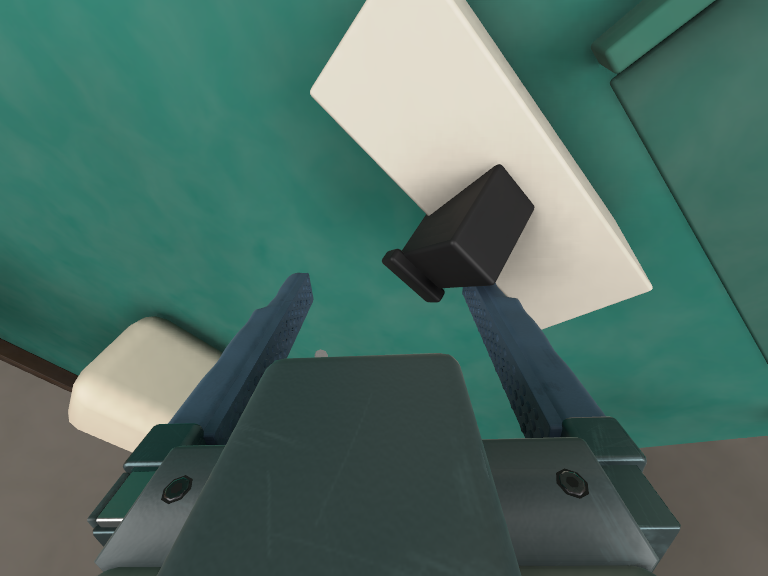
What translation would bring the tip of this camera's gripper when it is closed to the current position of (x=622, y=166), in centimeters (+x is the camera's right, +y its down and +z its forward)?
(14.1, -7.0, 1.8)

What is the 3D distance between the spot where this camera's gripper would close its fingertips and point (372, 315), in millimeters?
168

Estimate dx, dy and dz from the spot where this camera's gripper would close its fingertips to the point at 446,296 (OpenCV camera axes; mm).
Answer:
(57, 11, 122)

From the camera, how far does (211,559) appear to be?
2.7 centimetres

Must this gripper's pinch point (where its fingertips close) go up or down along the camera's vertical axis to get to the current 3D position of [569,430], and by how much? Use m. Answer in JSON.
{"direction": "down", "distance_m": 0.035}

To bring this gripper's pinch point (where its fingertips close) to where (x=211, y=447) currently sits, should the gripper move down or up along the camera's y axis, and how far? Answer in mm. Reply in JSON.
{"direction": "down", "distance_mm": 34}

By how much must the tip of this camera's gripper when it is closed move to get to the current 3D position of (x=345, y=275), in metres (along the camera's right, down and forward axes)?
(-0.038, -0.009, 0.133)

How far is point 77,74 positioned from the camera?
0.226m

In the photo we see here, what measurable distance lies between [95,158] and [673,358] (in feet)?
1.769

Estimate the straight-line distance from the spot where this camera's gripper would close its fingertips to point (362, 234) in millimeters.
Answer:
106

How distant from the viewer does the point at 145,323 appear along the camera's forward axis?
406mm

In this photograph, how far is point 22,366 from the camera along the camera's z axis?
666 mm

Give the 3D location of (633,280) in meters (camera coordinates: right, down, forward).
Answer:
(0.124, -0.004, 0.156)

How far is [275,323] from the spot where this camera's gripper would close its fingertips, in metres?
0.066

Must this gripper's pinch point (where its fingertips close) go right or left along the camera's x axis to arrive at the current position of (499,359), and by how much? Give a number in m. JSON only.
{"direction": "right", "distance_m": 0.039}

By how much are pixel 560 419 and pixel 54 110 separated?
39.3cm

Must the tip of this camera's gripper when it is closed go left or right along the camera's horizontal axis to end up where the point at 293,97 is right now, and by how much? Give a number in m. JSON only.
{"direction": "left", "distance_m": 0.060}

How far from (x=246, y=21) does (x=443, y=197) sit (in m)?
0.157

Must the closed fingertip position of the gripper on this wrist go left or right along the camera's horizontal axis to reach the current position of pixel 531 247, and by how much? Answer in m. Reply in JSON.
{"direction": "right", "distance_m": 0.072}

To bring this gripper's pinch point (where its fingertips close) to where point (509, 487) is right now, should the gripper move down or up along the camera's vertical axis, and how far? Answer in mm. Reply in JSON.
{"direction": "down", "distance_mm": 36}
